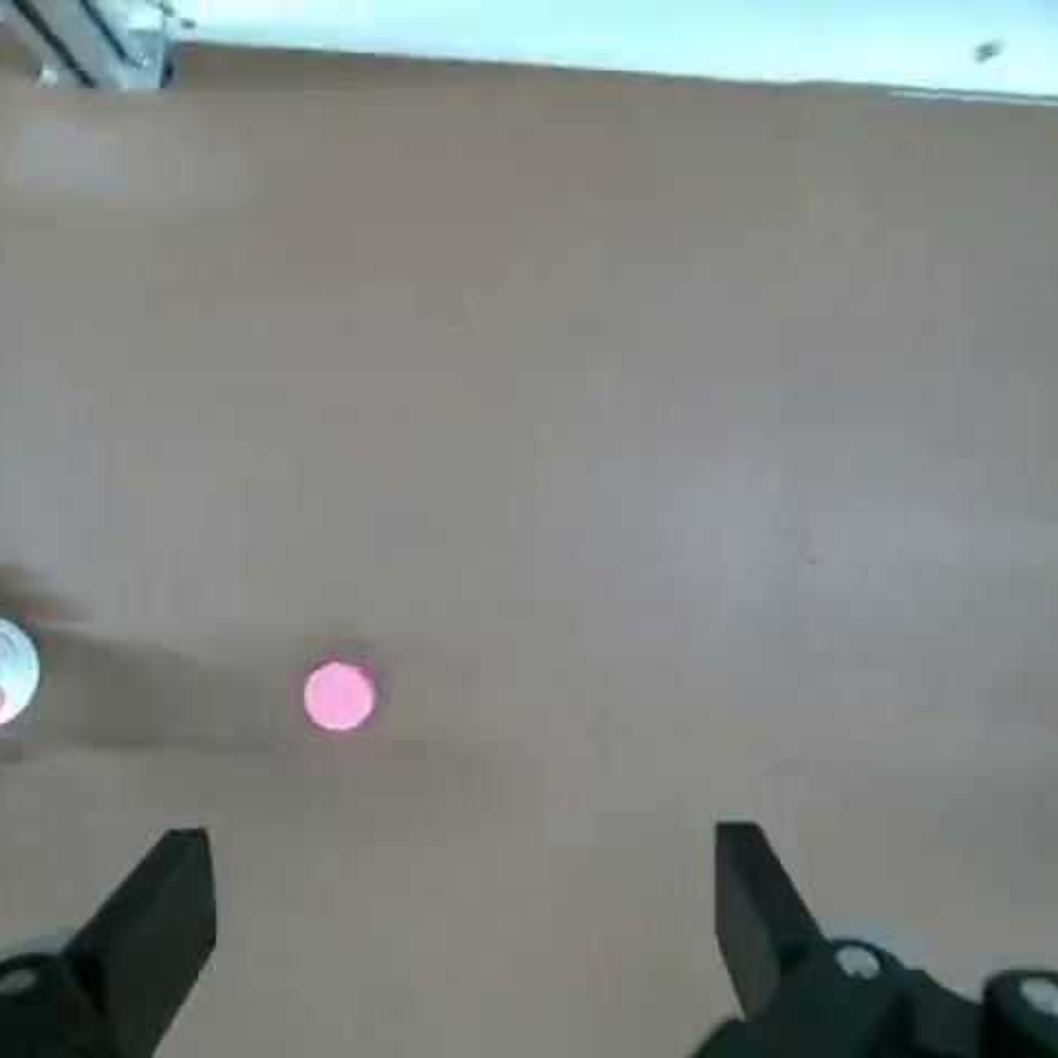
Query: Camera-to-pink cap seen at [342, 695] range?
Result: ~50.3cm.
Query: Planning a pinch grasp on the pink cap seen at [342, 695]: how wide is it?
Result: ~4.4cm.
